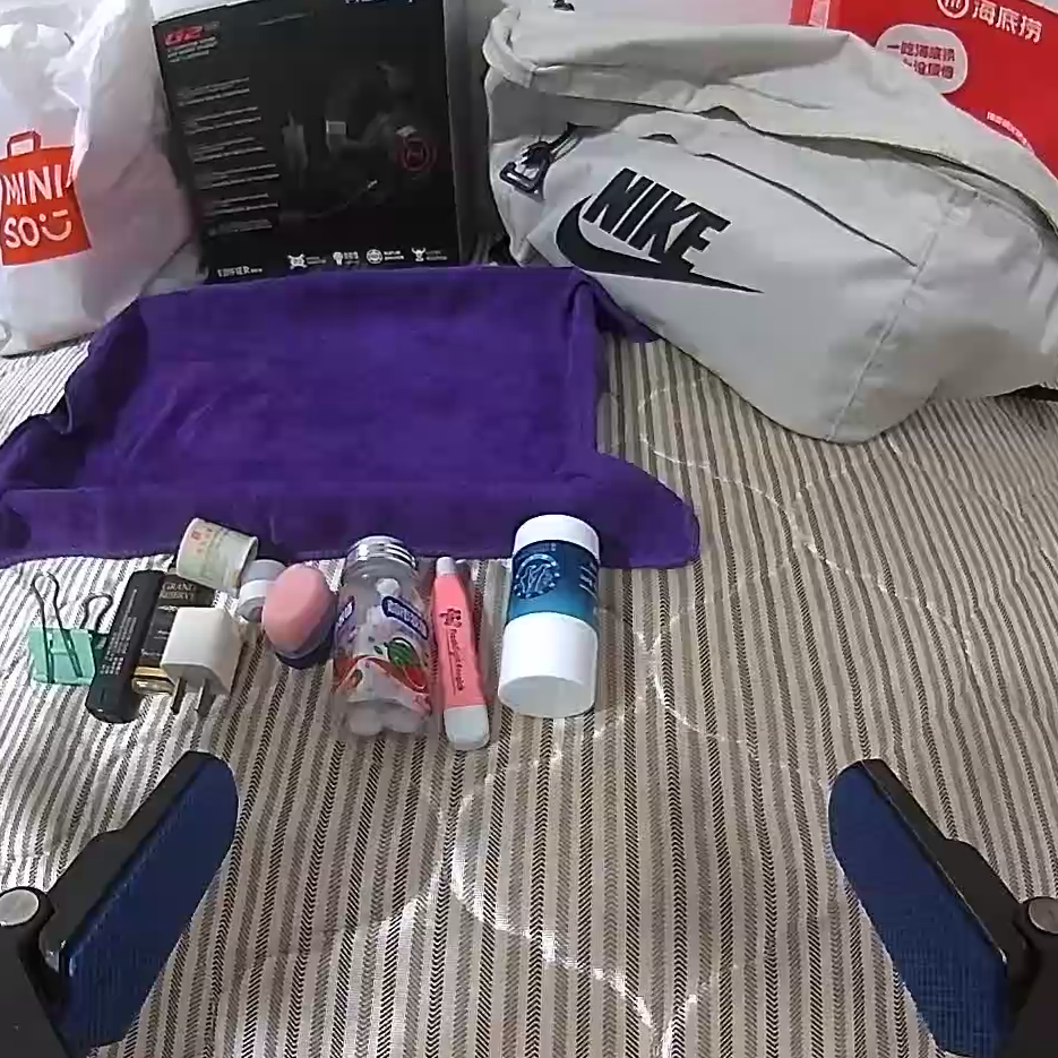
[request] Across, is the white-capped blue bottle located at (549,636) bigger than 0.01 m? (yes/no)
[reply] yes
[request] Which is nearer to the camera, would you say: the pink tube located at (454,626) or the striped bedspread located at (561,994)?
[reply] the striped bedspread
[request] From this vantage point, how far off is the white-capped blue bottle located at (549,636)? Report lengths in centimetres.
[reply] about 24.9 cm
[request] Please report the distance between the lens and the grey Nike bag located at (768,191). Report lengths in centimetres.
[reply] about 30.1 cm
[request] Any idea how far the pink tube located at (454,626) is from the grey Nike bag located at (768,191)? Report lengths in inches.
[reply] about 10.3 in
